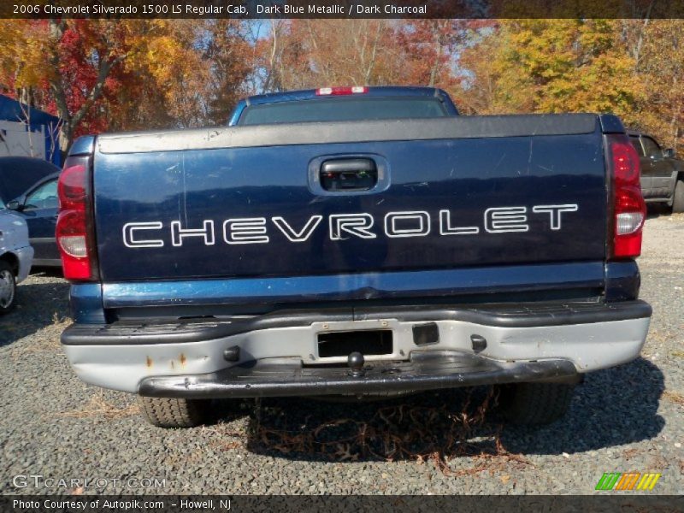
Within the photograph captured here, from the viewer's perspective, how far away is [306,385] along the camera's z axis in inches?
89.6

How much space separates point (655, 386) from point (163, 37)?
1708cm

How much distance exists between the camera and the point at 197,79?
27.5 metres

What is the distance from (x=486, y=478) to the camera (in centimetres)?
274

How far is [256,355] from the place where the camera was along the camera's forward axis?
2.45 metres

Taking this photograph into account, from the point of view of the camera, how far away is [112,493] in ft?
8.81

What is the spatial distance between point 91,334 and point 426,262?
149 centimetres

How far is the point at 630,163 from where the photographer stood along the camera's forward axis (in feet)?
8.05

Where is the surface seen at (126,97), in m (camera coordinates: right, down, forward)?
(-8.48, -6.25, 21.98)

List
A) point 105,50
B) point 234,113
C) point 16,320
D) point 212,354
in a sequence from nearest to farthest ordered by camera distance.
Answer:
point 212,354 → point 234,113 → point 16,320 → point 105,50

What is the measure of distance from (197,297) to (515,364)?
4.64ft

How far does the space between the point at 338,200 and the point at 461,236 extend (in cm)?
57

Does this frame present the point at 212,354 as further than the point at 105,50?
No

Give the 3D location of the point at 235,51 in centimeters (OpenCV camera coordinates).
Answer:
(-560, -1077, 2933)

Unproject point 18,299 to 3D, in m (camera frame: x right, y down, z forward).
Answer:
(-3.97, 0.53, 6.83)

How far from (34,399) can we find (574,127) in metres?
3.76

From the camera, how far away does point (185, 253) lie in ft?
8.06

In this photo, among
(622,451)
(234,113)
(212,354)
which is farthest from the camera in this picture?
(234,113)

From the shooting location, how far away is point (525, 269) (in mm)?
2494

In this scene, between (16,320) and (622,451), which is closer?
(622,451)

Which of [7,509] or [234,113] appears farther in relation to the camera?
[234,113]

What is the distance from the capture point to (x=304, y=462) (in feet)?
9.65

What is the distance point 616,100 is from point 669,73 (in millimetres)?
2807
